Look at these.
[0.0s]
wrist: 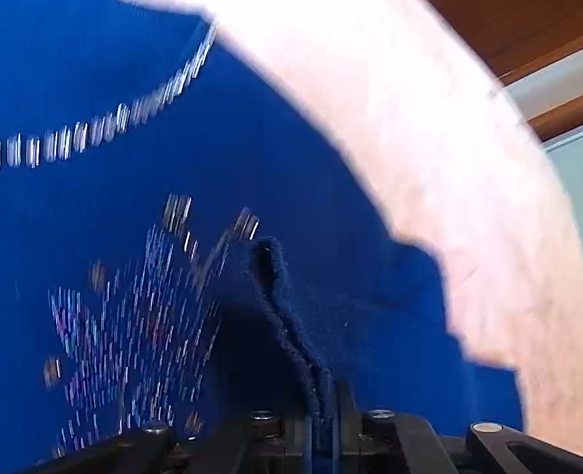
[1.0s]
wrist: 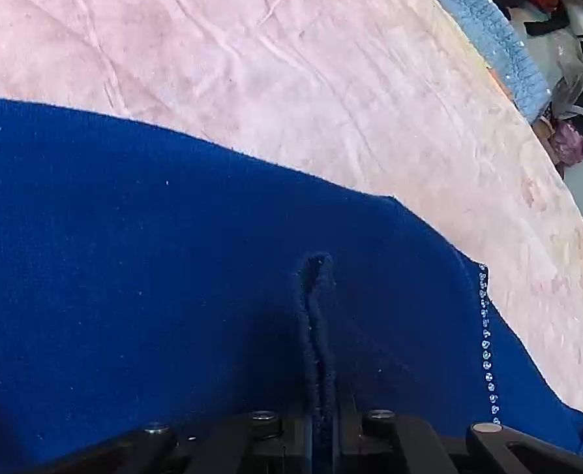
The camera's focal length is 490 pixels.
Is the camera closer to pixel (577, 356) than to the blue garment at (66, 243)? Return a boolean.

false

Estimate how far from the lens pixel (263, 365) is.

6.4 inches

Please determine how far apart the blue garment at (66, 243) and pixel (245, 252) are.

2.6 inches

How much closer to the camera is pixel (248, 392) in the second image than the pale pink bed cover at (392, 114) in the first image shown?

7.3 inches

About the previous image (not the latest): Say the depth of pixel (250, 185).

7.8 inches

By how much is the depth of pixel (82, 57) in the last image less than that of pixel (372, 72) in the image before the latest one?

6.8 inches

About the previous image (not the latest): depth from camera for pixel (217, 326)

6.4 inches

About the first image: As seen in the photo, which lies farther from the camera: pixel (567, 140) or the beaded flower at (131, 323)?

pixel (567, 140)

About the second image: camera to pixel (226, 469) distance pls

3.0 inches

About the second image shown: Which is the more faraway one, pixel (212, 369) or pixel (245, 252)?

pixel (245, 252)

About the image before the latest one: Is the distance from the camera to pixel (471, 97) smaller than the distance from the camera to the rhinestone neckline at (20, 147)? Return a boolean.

false

